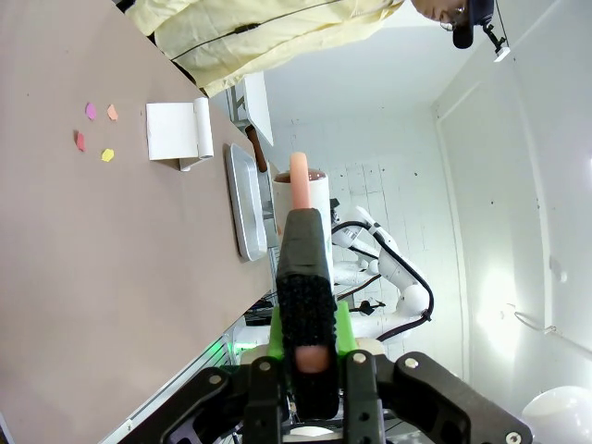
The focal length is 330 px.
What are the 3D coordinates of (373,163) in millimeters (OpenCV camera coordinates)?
(842, -898, 3823)

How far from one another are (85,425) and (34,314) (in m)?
0.13

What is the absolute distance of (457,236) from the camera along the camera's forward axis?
145.14 inches

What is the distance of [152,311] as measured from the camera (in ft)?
1.48

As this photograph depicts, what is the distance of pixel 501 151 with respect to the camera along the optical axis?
241.0 centimetres

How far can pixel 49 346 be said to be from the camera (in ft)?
0.80

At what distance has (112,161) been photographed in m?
0.40

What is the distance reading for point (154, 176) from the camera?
0.51m

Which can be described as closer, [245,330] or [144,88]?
[144,88]

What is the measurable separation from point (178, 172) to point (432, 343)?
151.91 inches

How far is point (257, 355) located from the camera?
0.360ft

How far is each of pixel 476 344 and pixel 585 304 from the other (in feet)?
6.49

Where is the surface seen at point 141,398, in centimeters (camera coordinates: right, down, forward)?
(-21.4, 21.3, 37.6)

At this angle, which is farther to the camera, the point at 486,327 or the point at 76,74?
the point at 486,327

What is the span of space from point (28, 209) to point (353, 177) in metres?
3.77

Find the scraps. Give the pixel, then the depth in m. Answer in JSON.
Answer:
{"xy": [80, 141], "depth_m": 0.330}

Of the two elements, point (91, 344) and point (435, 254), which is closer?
point (91, 344)

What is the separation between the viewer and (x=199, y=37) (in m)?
0.73
